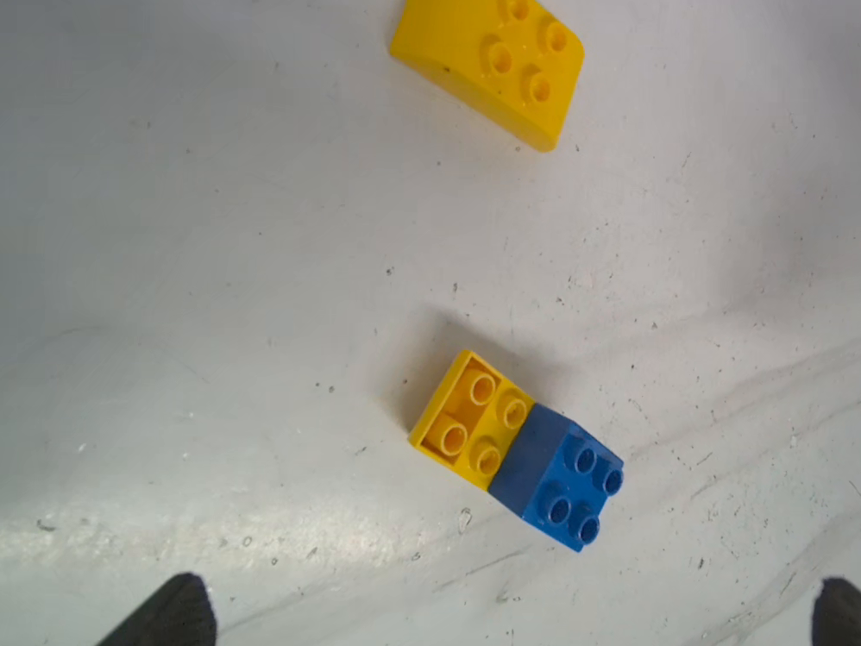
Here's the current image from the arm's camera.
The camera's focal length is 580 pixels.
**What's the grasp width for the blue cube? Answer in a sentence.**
It measures about 3.7cm.

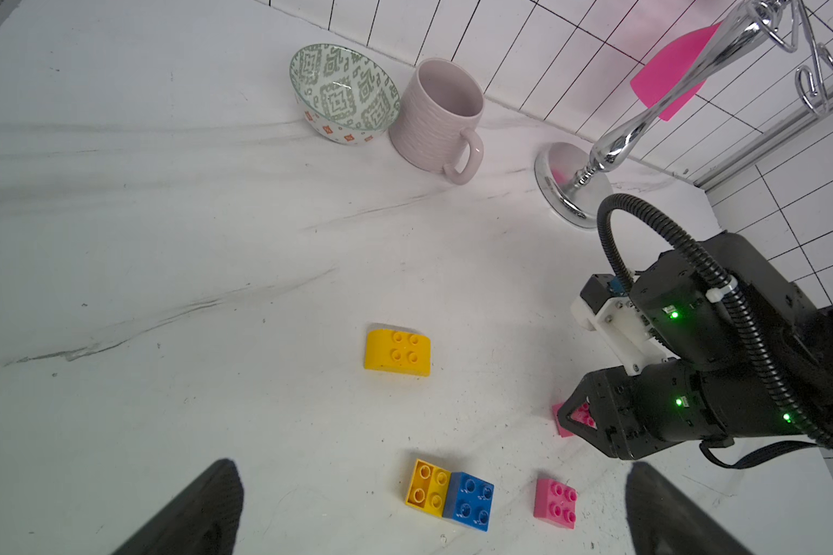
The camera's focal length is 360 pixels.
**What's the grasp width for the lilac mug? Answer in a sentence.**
It measures about 8.8cm.

